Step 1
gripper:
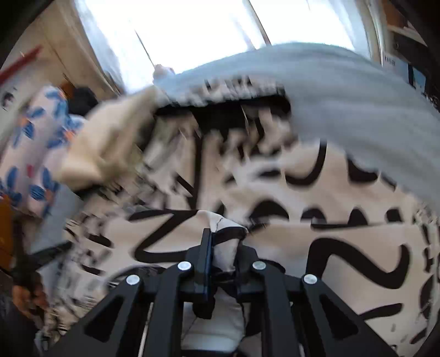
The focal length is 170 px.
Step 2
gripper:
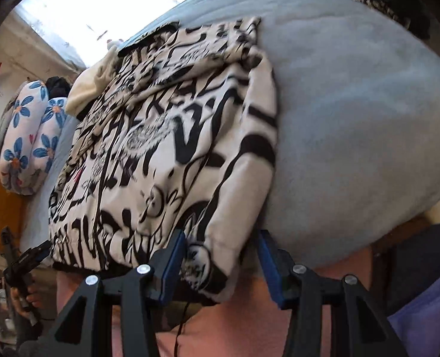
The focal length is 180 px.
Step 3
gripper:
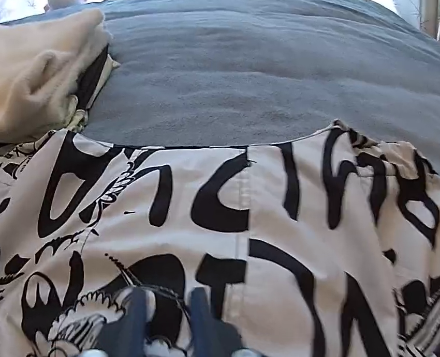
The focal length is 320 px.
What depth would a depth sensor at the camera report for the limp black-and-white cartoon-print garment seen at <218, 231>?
17.9 centimeters
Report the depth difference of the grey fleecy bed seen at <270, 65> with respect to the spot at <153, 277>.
31.2 centimeters
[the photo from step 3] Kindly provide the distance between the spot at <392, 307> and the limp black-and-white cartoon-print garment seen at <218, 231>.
11.8 centimeters
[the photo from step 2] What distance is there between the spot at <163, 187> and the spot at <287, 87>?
16.0 centimeters
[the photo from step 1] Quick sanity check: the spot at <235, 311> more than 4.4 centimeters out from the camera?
Yes
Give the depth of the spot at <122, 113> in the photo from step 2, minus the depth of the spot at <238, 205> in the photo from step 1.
14.4 centimeters
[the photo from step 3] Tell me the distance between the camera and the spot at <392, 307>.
16.0 centimeters
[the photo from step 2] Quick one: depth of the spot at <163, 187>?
14.5 centimeters
